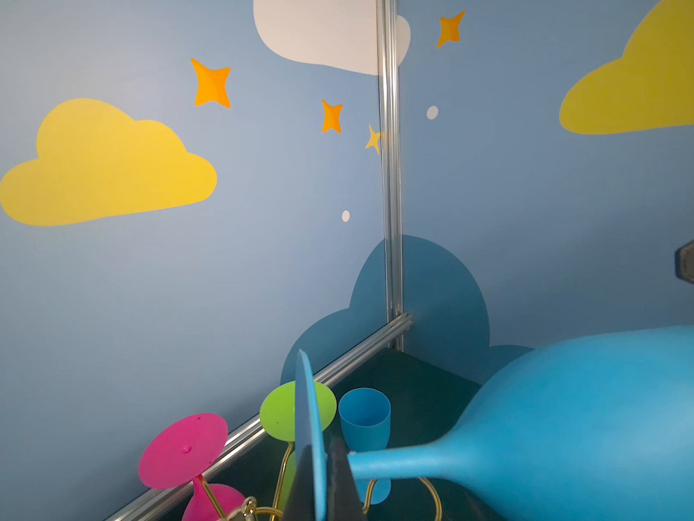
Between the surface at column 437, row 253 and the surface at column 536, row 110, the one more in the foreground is the surface at column 536, row 110.
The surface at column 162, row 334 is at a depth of 431 mm.
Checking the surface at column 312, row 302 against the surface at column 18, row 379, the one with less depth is the surface at column 18, row 379.
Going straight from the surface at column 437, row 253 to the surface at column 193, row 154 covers 584 mm.
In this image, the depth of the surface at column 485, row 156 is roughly 650 mm.
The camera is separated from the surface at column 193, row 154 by 438 mm.
